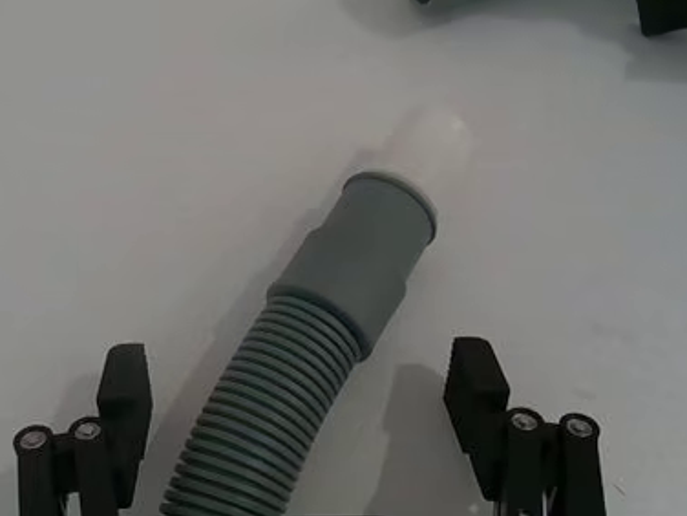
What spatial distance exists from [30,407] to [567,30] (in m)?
0.197

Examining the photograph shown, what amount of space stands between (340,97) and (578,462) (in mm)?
130

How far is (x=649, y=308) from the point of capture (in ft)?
0.625

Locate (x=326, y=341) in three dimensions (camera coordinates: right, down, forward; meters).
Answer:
(-0.004, 0.017, 0.143)

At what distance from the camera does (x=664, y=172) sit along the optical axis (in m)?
0.214

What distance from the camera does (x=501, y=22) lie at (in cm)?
24.0

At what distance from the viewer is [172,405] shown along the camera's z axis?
0.171 metres

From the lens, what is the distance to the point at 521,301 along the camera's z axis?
0.190 meters

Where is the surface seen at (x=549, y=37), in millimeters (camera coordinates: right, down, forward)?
(65, -70, 238)

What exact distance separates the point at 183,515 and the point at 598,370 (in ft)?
0.345

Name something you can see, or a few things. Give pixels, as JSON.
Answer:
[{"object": "white spigot", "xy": [432, 138]}]

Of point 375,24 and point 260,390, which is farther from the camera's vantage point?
point 375,24

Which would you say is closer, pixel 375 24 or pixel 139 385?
pixel 139 385

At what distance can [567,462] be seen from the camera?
0.139 m

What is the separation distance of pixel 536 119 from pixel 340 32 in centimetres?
6.9

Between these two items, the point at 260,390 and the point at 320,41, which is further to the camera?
the point at 320,41

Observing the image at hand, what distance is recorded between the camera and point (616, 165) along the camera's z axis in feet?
0.702

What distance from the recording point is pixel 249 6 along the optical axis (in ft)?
0.795
